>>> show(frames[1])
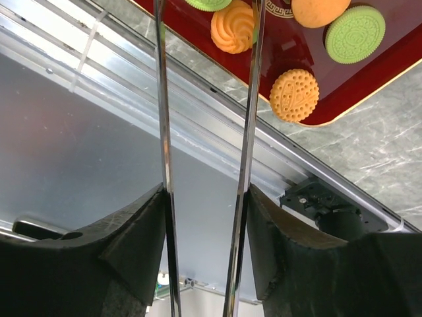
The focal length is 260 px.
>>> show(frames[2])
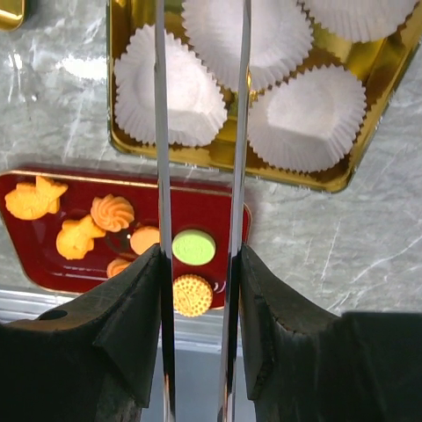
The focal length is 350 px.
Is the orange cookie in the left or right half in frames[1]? right
